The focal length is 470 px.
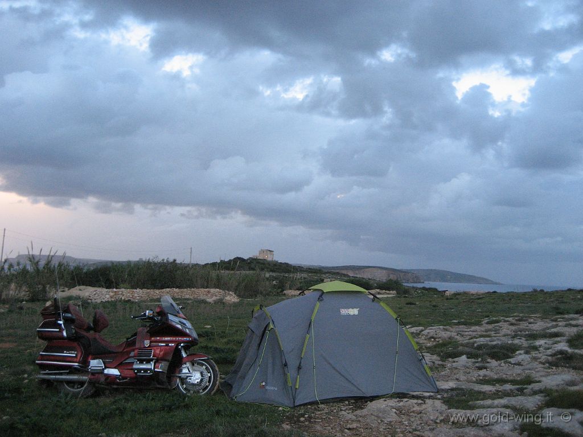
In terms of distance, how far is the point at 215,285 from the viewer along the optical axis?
29.9 metres

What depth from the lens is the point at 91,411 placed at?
625 cm

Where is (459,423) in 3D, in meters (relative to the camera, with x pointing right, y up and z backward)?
(2.06, -2.53, -5.83)

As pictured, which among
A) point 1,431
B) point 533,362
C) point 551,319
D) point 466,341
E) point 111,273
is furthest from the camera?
point 111,273

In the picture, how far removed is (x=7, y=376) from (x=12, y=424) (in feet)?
11.3

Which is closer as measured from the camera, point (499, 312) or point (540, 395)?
point (540, 395)

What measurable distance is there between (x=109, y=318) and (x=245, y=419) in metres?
10.9

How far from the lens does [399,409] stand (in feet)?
21.6

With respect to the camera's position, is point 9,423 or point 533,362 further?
point 533,362

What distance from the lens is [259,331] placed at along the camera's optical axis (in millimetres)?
7941

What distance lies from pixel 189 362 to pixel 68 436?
220 cm

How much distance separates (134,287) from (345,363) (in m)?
22.7

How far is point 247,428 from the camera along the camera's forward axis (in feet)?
18.2

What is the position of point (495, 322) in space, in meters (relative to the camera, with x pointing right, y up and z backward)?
(6.53, -3.32, -15.15)

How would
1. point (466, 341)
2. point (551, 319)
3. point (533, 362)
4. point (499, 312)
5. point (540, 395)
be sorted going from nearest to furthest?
point (540, 395) < point (533, 362) < point (466, 341) < point (551, 319) < point (499, 312)

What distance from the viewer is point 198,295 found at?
25938mm

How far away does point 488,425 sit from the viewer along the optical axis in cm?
559

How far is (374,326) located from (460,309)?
47.4 feet

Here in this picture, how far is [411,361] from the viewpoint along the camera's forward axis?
7.84 metres

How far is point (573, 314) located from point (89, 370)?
1647 cm

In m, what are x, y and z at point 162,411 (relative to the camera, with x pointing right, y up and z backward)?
(-1.74, -2.59, -6.38)

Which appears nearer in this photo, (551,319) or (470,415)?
(470,415)

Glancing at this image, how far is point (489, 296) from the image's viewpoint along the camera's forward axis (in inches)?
1164
